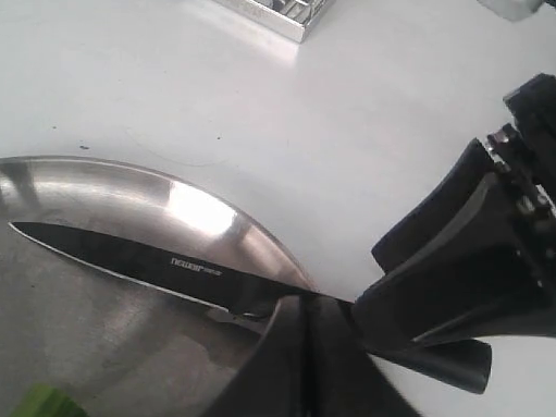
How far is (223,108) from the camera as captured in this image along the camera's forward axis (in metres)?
0.345

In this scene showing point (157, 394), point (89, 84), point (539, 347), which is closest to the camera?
point (157, 394)

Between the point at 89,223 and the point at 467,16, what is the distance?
39.6cm

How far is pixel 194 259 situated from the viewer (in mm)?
250

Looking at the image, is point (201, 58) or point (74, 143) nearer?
point (74, 143)

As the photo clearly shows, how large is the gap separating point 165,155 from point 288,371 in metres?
0.243

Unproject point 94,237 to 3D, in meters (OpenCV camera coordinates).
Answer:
(-0.087, 0.014, 0.259)

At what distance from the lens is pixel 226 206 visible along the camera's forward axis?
0.286 meters

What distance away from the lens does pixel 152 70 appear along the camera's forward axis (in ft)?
1.156

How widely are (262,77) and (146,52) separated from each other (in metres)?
0.079

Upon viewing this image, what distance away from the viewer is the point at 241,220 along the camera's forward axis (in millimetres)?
283

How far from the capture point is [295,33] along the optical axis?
15.74 inches

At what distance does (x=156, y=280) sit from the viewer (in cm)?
24.7

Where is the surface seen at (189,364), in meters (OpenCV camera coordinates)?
(-0.039, 0.069, 0.244)

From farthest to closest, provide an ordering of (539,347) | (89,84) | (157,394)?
(89,84) > (539,347) > (157,394)

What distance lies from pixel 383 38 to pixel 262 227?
0.236 m

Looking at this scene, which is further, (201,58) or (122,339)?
(201,58)

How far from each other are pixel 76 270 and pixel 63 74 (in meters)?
0.139

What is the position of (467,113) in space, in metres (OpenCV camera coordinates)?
(0.145, -0.073, 0.404)

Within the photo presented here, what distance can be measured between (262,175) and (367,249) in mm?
76

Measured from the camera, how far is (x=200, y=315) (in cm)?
25.7

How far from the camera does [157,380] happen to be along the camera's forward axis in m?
0.237

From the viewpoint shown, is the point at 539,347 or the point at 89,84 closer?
the point at 539,347
